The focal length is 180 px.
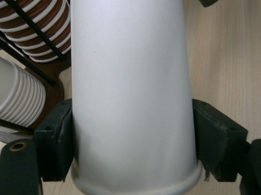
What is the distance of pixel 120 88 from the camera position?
0.209 ft

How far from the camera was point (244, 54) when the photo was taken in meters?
0.192

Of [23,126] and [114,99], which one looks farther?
[23,126]

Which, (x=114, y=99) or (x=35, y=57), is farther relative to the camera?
(x=35, y=57)

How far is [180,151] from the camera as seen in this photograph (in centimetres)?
6.7

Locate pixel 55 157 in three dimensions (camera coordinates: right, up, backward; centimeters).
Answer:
(-2.7, -2.2, -6.1)

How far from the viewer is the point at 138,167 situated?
0.062 meters

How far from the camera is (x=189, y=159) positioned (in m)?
0.070

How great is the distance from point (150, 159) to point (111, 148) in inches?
0.57

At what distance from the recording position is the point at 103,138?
6.5 centimetres

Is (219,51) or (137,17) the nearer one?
(137,17)

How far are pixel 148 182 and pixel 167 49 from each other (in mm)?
48

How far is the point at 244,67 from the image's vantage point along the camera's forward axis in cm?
18.6

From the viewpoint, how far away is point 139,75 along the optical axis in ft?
0.208

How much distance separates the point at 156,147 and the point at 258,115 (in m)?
0.146

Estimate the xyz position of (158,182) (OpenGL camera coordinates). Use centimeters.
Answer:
(1.0, -3.0, -6.2)

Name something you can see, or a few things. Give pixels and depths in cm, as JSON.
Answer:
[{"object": "white cup", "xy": [130, 93], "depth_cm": 6.4}]

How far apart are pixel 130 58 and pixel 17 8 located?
0.155 meters
